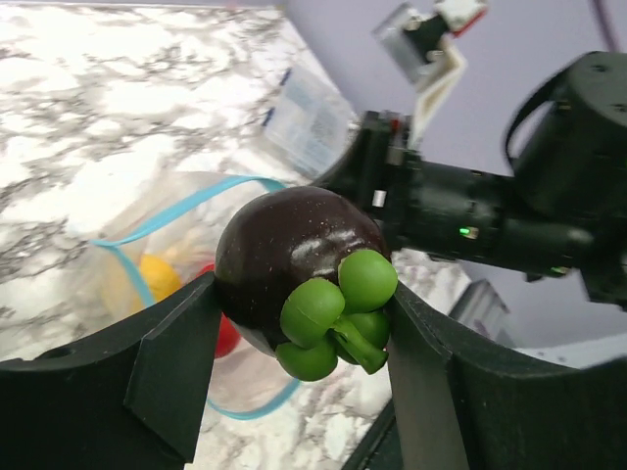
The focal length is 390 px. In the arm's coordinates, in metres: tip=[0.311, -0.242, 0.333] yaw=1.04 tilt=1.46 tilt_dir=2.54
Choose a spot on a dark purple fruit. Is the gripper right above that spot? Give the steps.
Dark purple fruit: at (290, 237)
Where the gripper would land: (299, 288)
Gap right in the image: about -0.020 m
Gap up in the image: about 0.002 m
Image right, in the arm's axes = (cos(yaw), sin(yaw)) = (cos(1.04), sin(1.04)) = (0.506, 0.862)
Image up, in the arm's axes = (-sin(yaw), cos(yaw)) = (-0.862, 0.506)
Move = gap right * image right + gap up * image up = -0.020 * (0.506, 0.862) + 0.002 * (-0.862, 0.506) = (-0.012, -0.016) m
New position = tip + move = (0.311, -0.242) + (-0.012, -0.016) = (0.299, -0.258) m
Length of the move = sqrt((-0.012)^2 + (-0.016)^2) = 0.02000 m
Lined up (within 0.02 m)? 0.02000 >= 0.02, so no
